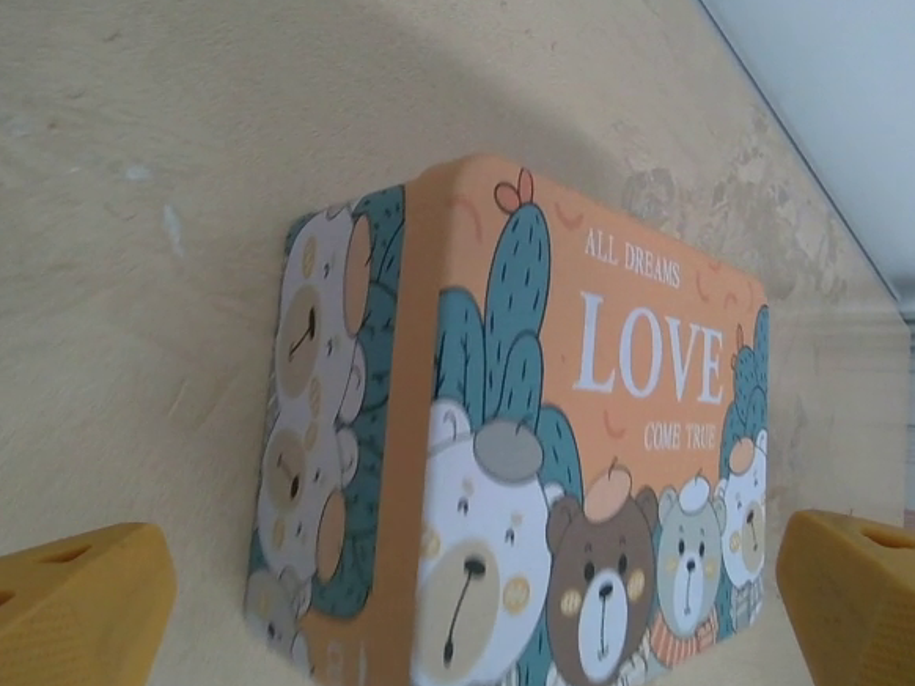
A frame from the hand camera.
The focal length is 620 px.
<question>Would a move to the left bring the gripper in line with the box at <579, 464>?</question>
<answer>no</answer>
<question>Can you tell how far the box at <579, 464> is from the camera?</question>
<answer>approximately 152 mm</answer>
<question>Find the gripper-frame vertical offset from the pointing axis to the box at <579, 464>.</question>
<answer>down: 27 mm</answer>
